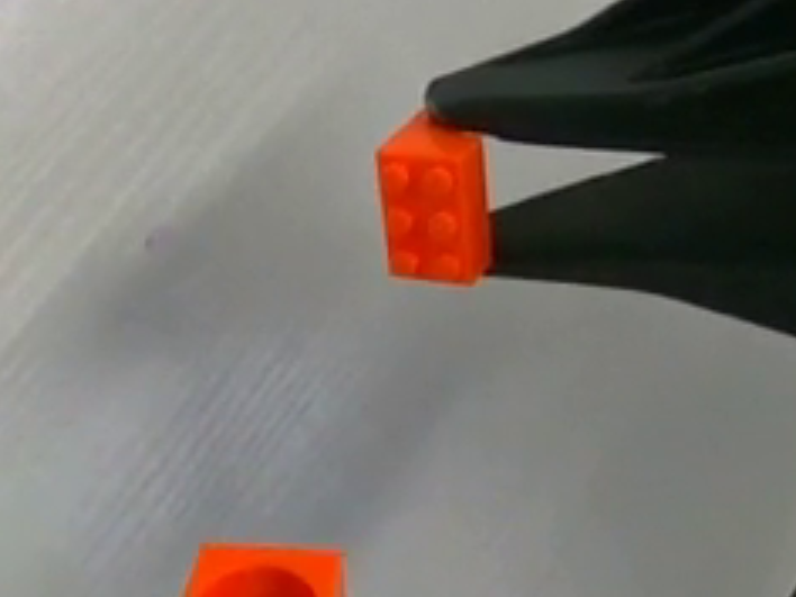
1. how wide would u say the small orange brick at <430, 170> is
0.7 inches.
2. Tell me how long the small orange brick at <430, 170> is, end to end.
1.1 inches.
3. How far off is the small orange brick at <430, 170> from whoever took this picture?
8.5 inches.
